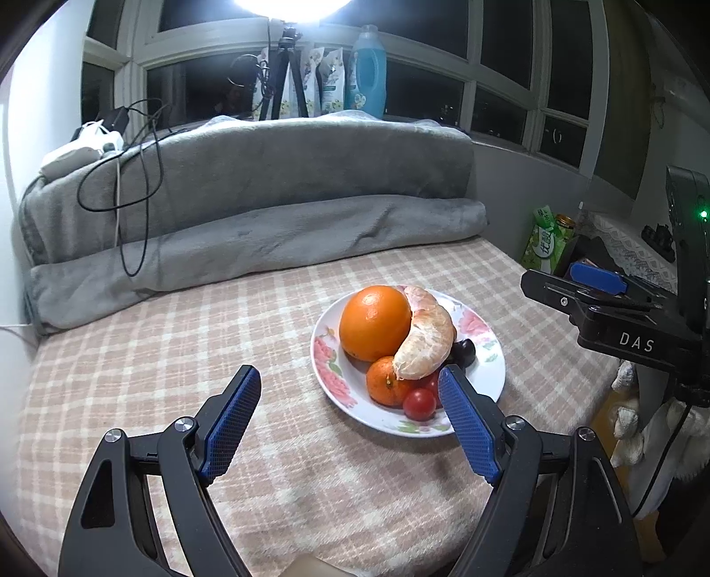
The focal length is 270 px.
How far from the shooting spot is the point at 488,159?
0.47 m

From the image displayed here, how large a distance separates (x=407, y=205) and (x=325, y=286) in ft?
0.66

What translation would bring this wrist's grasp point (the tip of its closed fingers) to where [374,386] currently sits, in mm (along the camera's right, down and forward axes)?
(19, 35, 72)

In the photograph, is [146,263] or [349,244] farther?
[349,244]

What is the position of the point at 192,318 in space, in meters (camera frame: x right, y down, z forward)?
(-0.188, 0.028, 0.287)

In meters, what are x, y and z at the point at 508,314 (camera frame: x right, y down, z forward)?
(0.212, 0.026, 0.323)

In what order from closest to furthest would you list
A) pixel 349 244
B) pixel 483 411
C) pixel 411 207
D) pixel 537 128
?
pixel 483 411 < pixel 349 244 < pixel 411 207 < pixel 537 128

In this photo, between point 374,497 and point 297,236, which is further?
point 297,236

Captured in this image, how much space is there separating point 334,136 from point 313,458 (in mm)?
385

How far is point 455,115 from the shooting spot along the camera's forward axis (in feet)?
3.87

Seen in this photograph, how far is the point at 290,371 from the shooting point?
24.6 cm

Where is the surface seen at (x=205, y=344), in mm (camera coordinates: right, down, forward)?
(-154, 52, 259)

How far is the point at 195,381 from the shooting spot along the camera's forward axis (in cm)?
22.2

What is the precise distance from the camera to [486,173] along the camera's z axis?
1.603 feet

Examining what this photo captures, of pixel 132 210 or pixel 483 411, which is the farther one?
pixel 132 210

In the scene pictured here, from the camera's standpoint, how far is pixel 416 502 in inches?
5.97

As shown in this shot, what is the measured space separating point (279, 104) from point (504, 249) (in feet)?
2.20

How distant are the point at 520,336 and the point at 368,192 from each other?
1.024ft

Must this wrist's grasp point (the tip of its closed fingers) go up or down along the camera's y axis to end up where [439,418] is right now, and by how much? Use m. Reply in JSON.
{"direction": "down", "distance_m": 0.059}

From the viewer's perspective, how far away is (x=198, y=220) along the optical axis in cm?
33.3

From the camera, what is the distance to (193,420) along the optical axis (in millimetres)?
71

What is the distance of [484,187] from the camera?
1.672ft

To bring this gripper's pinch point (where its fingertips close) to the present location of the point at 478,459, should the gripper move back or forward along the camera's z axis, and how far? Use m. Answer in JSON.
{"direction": "back", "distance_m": 0.061}

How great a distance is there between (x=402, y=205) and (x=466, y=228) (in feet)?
0.45

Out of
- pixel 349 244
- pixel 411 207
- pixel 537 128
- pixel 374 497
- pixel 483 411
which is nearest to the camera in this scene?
pixel 483 411

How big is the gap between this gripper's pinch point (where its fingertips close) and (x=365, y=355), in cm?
9.6

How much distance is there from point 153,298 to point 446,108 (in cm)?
151.5
